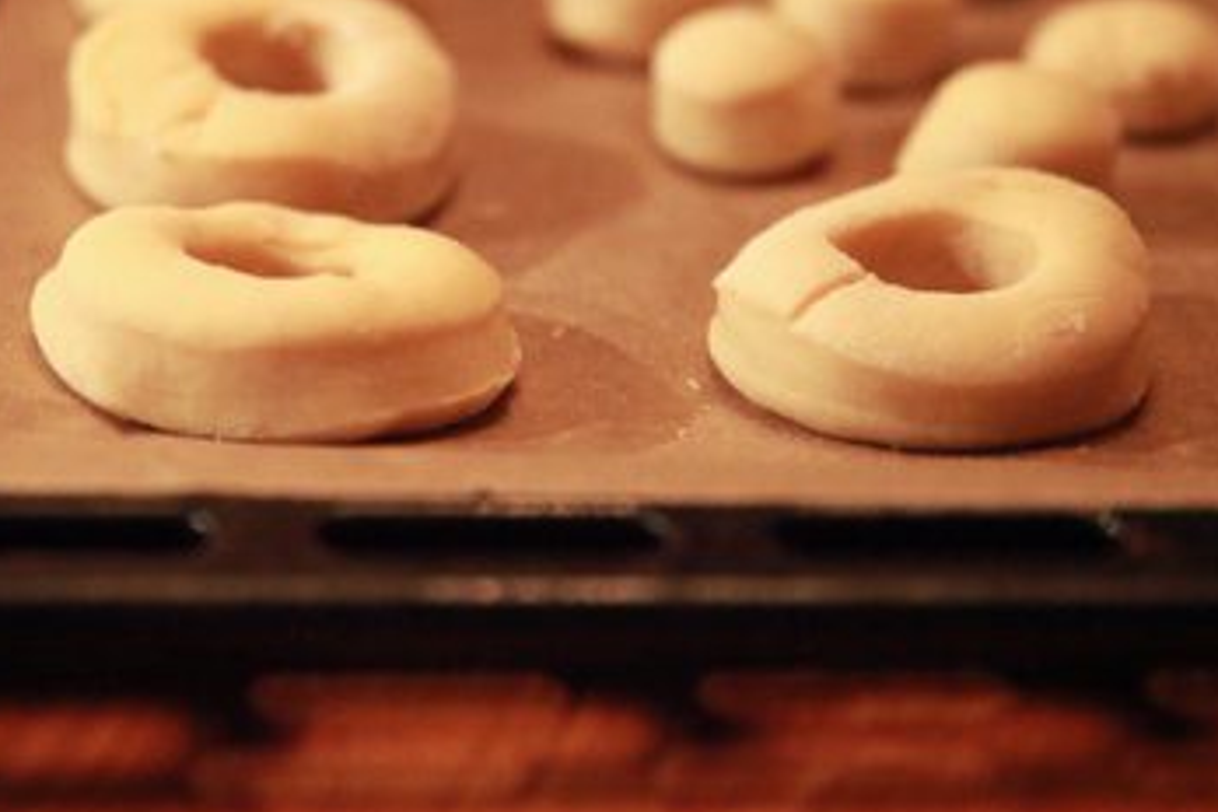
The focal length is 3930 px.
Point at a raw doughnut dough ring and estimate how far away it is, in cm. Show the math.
Position in the image: (274, 323)
Opposite edges: (33, 306), (516, 341)
Size in the image = √((516 - 33)² + (341 - 306)²) = 484 px
Physical size ≈ 8.3 cm
Distance = focal length · physical size / size in the image = 3930 · 8.3 / 484 = 67.4 cm
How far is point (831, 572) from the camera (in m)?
0.617
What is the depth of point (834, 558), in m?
0.628
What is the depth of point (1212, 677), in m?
0.629
